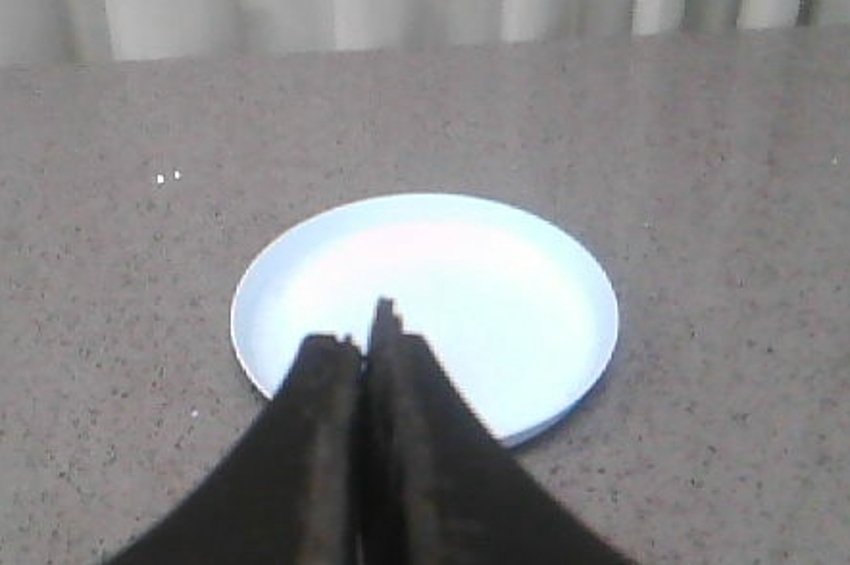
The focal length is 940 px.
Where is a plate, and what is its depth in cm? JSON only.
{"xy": [514, 306], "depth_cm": 47.7}
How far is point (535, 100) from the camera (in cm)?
66.2
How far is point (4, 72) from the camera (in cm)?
74.5
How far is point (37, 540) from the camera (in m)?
0.376
